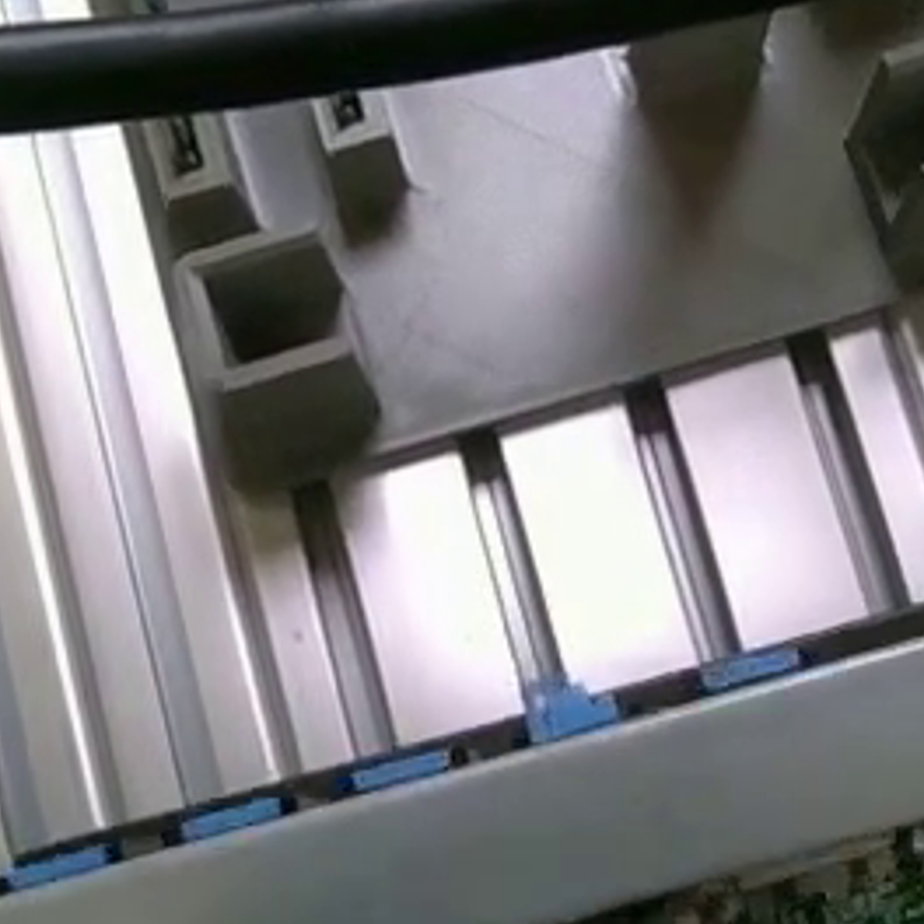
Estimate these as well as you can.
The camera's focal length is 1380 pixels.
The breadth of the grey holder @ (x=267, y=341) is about 32 mm.
